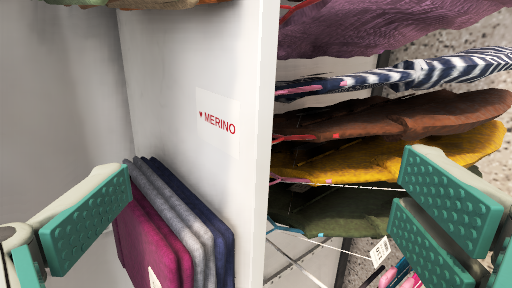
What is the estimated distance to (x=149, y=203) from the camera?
0.299 m

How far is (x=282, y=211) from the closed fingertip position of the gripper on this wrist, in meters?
0.327

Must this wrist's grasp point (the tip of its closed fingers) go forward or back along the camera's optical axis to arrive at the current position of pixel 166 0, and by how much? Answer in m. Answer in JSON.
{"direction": "forward", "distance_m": 0.041}

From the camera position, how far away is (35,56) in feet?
1.212

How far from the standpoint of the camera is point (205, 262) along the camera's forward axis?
0.256 m

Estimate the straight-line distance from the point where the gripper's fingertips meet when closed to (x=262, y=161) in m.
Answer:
0.097

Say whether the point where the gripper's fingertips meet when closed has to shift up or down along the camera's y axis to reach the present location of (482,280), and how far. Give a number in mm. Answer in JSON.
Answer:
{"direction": "down", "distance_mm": 22}

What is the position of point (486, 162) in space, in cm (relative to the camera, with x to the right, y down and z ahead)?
(66.5, 5.3, 81.2)

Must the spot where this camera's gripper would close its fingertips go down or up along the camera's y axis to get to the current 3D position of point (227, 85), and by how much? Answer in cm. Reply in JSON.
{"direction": "up", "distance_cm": 6.6}

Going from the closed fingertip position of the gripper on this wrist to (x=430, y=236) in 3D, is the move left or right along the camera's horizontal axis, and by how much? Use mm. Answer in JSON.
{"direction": "right", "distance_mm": 62}

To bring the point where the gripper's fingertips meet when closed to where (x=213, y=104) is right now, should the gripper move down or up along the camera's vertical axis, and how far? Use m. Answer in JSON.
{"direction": "up", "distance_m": 0.054}

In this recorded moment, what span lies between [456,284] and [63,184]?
19.89 inches

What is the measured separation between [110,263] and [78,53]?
0.380 meters

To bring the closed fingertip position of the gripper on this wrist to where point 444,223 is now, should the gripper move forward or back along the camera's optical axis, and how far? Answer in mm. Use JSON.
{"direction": "back", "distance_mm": 35}

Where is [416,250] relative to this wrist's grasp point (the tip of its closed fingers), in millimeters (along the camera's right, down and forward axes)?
(60, 22, -20)

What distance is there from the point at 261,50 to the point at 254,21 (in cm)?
1.9

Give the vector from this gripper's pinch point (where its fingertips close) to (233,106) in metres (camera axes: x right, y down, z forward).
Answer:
(-0.021, -0.049, 0.097)

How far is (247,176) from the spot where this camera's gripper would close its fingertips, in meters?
0.104

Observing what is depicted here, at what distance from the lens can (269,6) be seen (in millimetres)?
183

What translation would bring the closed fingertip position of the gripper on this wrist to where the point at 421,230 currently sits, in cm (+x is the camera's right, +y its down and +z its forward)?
(6.1, 1.4, -2.2)
